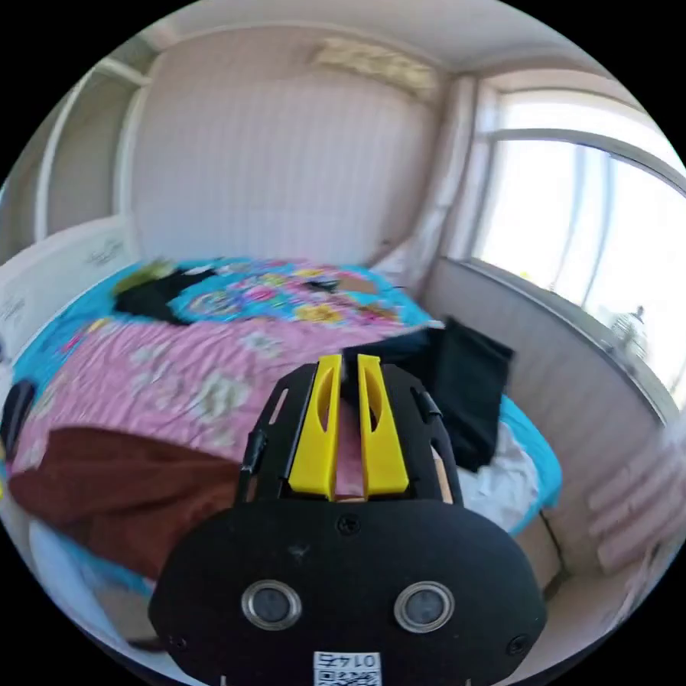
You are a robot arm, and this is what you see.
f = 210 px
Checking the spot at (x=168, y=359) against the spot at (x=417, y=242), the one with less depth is the spot at (x=168, y=359).
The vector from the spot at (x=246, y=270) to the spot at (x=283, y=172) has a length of eighty-three centimetres.
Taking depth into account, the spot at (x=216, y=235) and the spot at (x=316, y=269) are ninety-one centimetres apart.
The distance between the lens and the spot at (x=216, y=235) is one hundred forty-seven centimetres.
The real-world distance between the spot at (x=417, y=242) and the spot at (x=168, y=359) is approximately one hundred eighty-five centimetres.
